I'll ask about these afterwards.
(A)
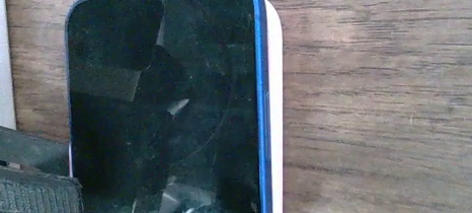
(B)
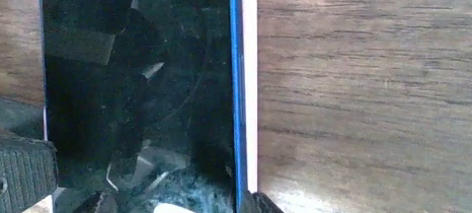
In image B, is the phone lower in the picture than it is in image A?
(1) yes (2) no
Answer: 2
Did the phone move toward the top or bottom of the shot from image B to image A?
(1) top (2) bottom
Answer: 2
